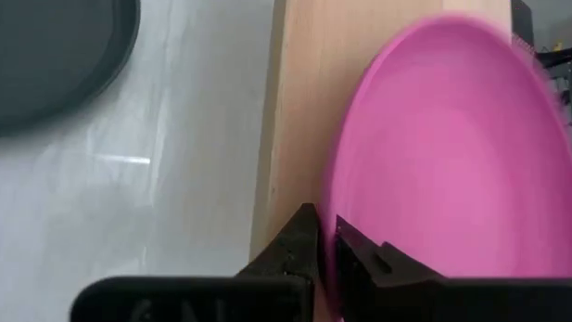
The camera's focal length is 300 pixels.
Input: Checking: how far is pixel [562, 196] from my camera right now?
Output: About 165 mm.
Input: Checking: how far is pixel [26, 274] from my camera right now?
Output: About 179 mm.
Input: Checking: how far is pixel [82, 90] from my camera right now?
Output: About 201 mm.
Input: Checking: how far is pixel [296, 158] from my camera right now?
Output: About 112 mm.
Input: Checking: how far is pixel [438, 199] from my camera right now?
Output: About 144 mm.
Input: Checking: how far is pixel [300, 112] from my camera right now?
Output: About 116 mm.
